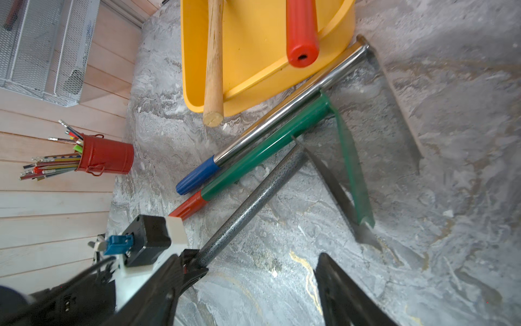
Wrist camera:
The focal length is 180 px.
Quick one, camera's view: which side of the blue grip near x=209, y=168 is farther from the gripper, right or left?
Left.
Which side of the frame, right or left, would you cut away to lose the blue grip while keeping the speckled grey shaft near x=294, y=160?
Left.
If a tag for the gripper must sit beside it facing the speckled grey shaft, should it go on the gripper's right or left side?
Right.
